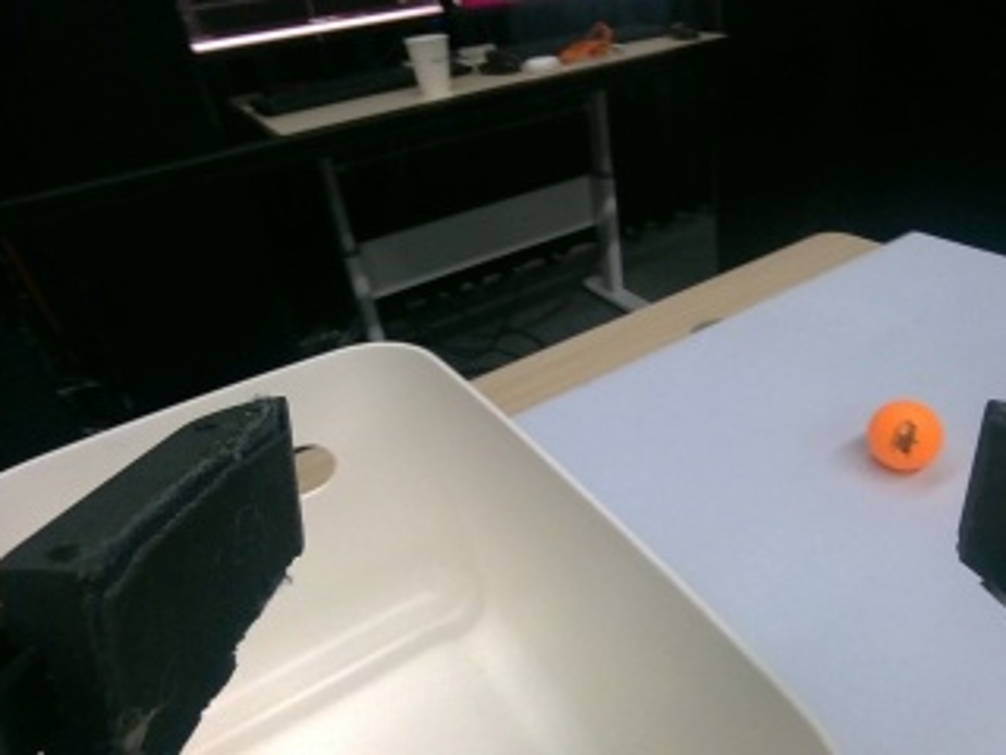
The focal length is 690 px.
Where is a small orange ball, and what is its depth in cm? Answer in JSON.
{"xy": [903, 432], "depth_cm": 38.1}
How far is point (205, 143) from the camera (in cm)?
119.8
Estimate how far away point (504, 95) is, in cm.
115.1
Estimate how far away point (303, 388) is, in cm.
28.7
